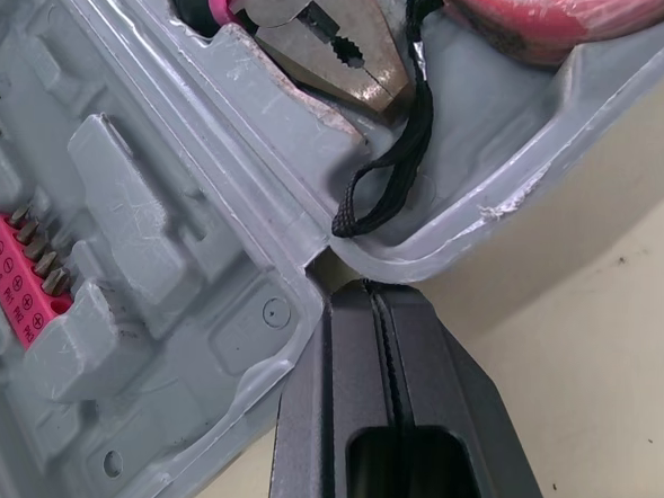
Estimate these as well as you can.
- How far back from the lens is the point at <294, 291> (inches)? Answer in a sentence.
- The point at <294, 291> appears at a camera distance of 3.7 inches.
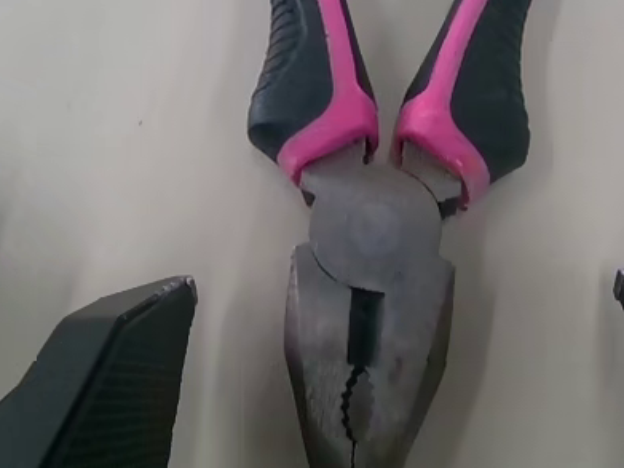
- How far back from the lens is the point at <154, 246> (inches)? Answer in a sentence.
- The point at <154, 246> appears at a camera distance of 4.7 inches.
